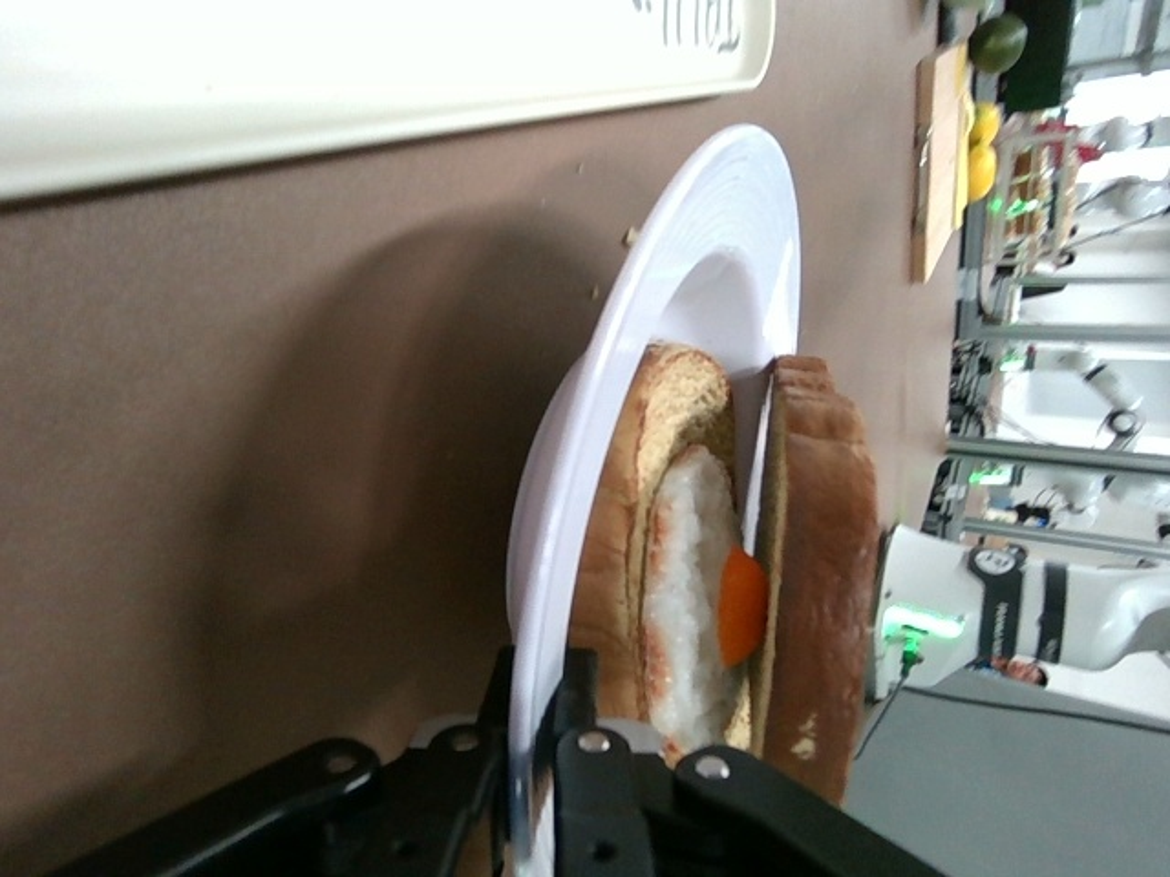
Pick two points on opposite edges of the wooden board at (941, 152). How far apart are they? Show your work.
Actual size: about 24.1 cm
Edge pixels: (938, 259), (944, 49)
Size in pixels = sqrt((944 - 938)^2 + (259 - 49)^2) = 210 px
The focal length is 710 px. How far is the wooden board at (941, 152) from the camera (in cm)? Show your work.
Depth = focal length * actual size / size in pixels = 710 * 24.1 / 210 = 81.5 cm
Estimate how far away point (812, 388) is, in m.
0.20
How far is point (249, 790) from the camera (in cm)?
10.3
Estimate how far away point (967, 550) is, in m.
0.81
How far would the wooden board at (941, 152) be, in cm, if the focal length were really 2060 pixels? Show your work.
Depth = focal length * actual size / size in pixels = 2060 * 24.1 / 210 = 236.4 cm
